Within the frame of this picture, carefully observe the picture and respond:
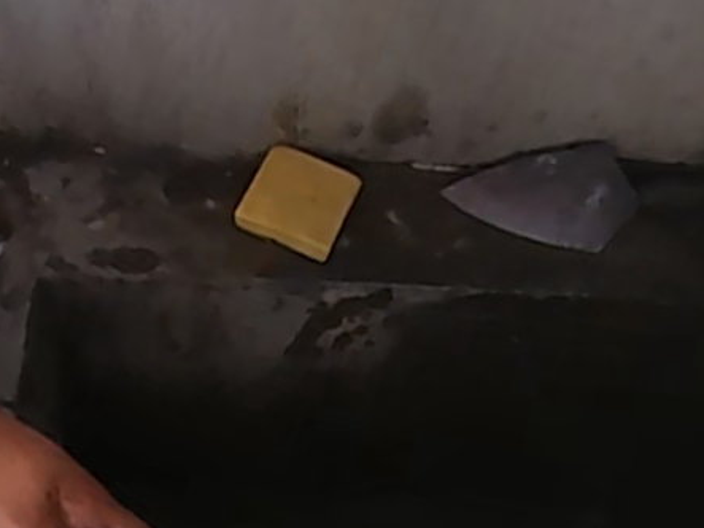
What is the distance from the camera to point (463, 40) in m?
0.710

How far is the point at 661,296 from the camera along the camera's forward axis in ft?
2.481

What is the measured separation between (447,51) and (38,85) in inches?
11.63

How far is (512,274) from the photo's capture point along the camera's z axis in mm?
776

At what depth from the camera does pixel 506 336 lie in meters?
0.824

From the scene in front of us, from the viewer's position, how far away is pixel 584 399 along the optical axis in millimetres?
923

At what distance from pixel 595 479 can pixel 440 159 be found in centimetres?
46.3

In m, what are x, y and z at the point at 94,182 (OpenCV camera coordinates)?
(-0.201, -0.064, 0.780)

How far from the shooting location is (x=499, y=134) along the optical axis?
2.571 feet

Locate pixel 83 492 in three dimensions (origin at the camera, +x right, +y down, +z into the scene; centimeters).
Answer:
(-10.4, 8.8, 38.7)

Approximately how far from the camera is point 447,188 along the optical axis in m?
0.807

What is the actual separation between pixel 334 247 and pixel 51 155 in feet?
0.769

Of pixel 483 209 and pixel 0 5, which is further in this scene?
pixel 483 209

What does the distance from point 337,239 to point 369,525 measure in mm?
562

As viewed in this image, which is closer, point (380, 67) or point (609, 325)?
point (380, 67)

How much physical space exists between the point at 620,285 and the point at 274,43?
315 millimetres

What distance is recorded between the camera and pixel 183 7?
0.661 meters

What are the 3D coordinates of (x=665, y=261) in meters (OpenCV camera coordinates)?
(0.238, -0.002, 0.780)

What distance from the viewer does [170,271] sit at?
29.48 inches

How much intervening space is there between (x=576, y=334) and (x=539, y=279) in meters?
0.071

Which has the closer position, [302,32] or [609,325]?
[302,32]
